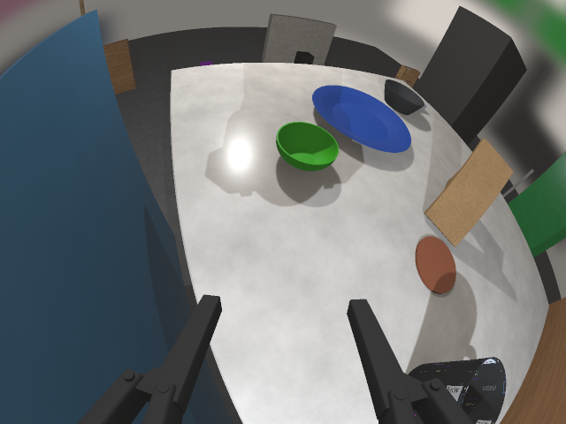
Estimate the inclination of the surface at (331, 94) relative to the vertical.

66 deg.

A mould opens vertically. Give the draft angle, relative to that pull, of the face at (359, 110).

89 deg.

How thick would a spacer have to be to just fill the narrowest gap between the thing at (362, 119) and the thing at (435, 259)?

15.2 centimeters.

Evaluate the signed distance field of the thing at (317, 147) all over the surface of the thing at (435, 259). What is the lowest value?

17.0 centimeters.

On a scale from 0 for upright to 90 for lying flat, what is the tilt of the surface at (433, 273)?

90 deg.

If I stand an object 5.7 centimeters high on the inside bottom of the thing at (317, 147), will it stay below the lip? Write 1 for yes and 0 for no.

0

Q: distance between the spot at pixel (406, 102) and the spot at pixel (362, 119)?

16.4 centimeters.

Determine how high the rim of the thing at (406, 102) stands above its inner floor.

4.6 centimeters.

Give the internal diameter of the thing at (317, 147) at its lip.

8.3 centimeters.

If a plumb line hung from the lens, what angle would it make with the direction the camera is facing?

33 deg.

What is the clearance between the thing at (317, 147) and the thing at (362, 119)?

3.9 centimeters.

